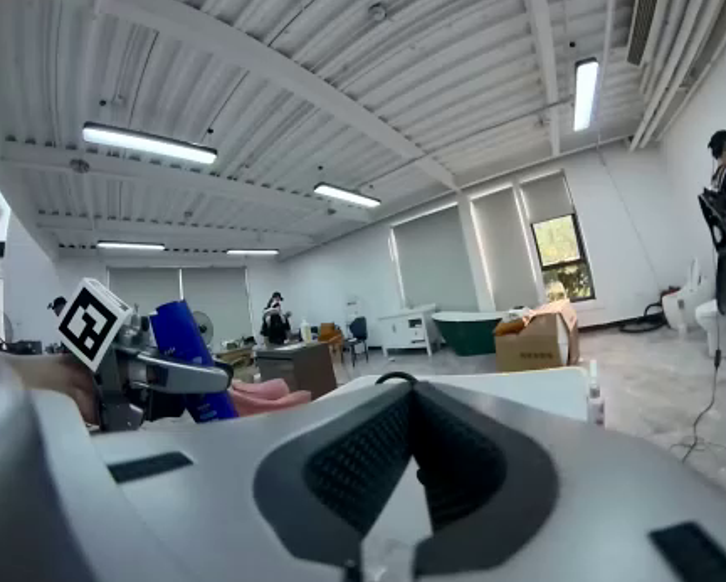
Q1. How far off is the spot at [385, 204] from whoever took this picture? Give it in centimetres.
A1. 478.5 centimetres

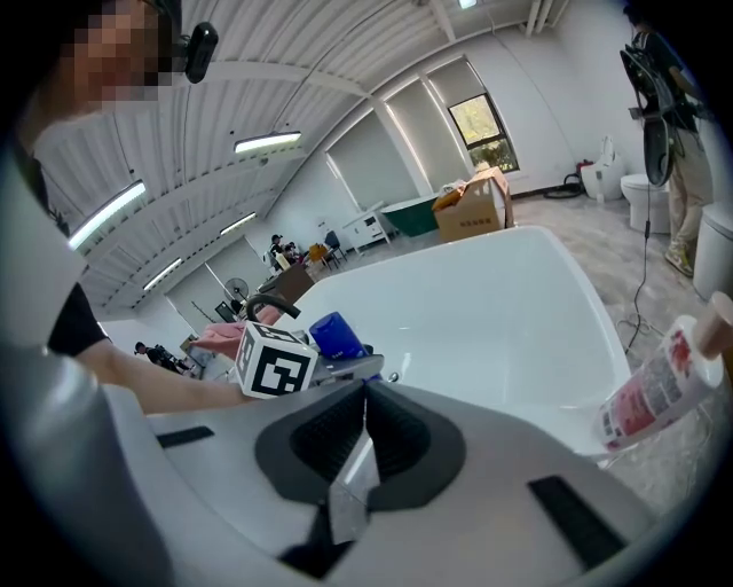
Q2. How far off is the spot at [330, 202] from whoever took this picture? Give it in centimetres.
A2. 405.6 centimetres

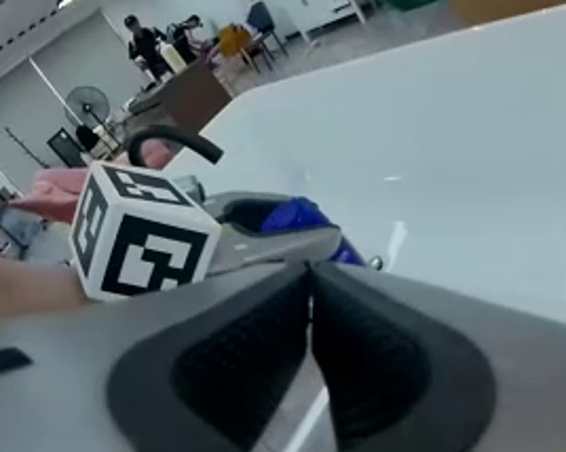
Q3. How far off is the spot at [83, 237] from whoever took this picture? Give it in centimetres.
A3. 19.9 centimetres

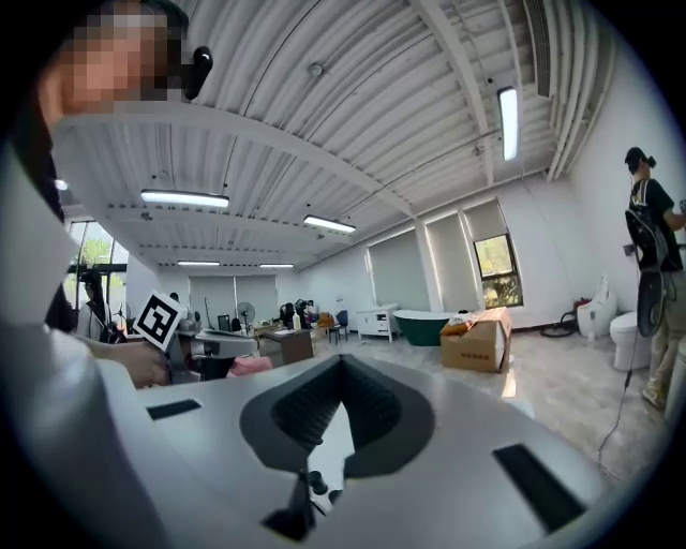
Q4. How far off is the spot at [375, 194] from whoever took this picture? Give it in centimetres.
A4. 253.3 centimetres

